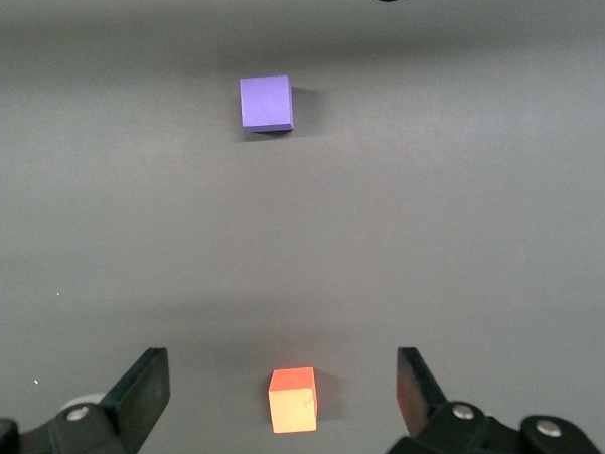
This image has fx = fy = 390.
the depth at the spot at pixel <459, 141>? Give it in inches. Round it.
21
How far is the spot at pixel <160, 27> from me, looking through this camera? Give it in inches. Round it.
21
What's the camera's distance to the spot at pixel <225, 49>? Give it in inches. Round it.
21
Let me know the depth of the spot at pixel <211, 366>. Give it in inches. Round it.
23
